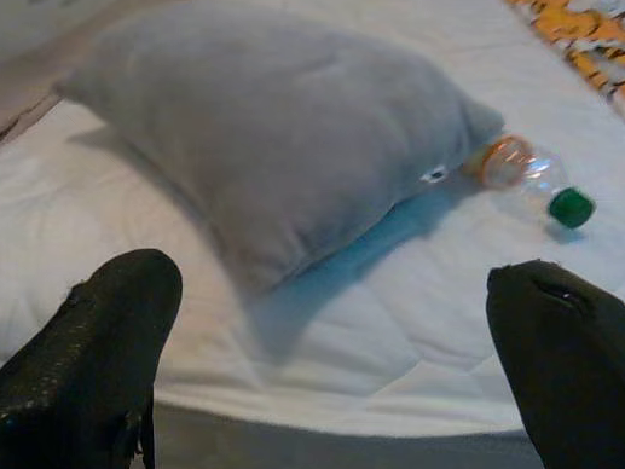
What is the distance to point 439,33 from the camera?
869 mm

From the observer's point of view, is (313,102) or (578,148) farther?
(578,148)

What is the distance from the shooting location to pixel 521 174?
46.2cm

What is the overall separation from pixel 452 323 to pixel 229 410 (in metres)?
0.187

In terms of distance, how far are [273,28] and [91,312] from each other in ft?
1.322

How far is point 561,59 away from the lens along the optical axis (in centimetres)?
74.3

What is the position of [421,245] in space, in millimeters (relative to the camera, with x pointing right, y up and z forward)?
(95, -11, 441)

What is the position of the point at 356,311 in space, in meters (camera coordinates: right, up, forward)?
(0.034, -0.062, 0.400)

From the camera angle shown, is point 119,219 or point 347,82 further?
point 119,219

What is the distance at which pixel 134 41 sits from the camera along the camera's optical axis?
0.465m

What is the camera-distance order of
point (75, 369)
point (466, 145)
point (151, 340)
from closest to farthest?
point (75, 369)
point (151, 340)
point (466, 145)

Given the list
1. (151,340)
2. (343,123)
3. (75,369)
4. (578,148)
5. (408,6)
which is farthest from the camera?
(408,6)

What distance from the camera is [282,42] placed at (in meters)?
0.411

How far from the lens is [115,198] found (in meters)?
0.508

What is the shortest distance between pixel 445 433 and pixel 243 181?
0.751ft

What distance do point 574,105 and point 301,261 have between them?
47.2 centimetres

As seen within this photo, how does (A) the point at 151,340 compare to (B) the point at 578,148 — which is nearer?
(A) the point at 151,340

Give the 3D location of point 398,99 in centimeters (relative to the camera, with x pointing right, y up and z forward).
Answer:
(6.5, 10.2, 38.3)

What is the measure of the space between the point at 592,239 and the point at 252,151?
0.991 feet

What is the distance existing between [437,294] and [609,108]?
39.0 cm

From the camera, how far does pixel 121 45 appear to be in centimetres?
48.0

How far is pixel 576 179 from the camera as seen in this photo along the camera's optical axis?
507 mm

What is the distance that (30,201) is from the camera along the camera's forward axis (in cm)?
50.9
